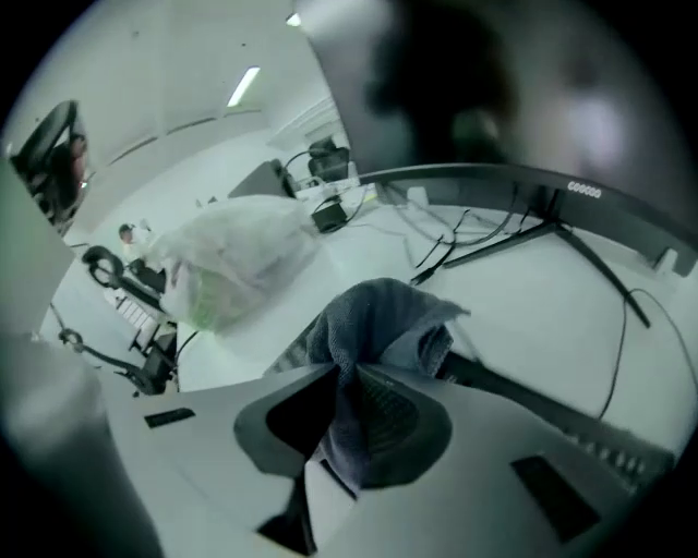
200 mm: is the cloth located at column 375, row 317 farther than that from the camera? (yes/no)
no
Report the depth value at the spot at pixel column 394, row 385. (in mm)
72 mm
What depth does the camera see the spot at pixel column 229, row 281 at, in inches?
8.4 in
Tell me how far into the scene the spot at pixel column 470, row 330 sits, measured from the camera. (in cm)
13.5 cm
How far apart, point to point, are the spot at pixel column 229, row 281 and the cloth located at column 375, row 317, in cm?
22.1 cm
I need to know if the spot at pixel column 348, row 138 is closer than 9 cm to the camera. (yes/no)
no
